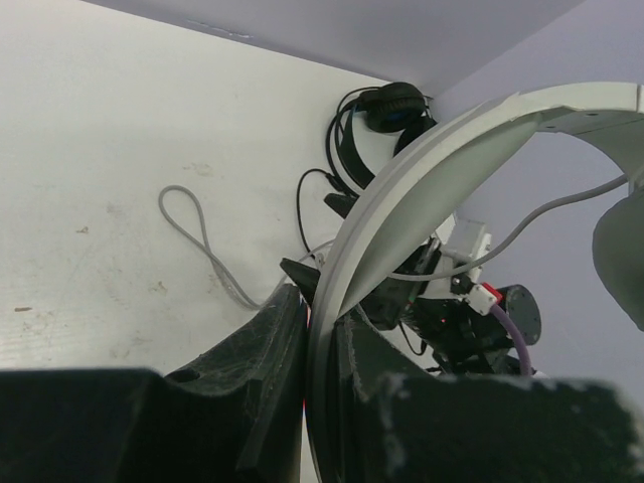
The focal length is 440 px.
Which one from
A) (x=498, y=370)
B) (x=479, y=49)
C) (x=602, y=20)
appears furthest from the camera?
(x=479, y=49)

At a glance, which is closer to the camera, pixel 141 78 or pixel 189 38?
pixel 141 78

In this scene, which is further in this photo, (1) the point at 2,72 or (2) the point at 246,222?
(2) the point at 246,222

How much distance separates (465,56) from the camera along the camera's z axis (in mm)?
821

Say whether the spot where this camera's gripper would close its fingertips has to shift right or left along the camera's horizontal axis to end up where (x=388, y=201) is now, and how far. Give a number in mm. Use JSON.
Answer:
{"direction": "right", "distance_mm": 19}

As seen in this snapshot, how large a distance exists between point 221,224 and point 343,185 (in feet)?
0.734

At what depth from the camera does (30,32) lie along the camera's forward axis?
0.473 m

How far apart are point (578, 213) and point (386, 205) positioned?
0.753m

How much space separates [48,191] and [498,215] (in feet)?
2.449

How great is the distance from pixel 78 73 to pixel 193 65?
14.6 centimetres

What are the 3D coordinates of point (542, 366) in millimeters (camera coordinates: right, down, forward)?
(410, 232, 787)

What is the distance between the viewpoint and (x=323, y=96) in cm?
72.4

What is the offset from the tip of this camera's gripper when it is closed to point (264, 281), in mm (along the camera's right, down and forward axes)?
(-73, 32, 410)

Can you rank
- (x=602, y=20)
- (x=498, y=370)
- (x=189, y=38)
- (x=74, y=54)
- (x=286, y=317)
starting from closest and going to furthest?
(x=286, y=317)
(x=498, y=370)
(x=74, y=54)
(x=189, y=38)
(x=602, y=20)

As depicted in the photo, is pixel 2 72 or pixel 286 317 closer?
pixel 286 317

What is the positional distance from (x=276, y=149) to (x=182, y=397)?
61.0 cm

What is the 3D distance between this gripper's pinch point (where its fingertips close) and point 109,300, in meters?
0.369

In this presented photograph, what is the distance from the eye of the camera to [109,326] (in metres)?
0.439

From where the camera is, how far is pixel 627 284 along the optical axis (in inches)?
6.05

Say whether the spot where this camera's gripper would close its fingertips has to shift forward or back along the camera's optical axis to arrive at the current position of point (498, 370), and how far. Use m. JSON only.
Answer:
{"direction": "forward", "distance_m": 0.258}

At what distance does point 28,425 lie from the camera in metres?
0.033

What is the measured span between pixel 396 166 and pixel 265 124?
1.785 ft

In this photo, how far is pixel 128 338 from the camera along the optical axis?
17.55 inches

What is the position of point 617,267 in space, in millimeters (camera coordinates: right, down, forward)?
(107, 9, 153)

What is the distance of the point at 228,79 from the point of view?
0.615 metres

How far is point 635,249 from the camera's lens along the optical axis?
5.58 inches

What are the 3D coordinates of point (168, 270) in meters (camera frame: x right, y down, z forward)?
(-0.171, 0.032, 0.490)
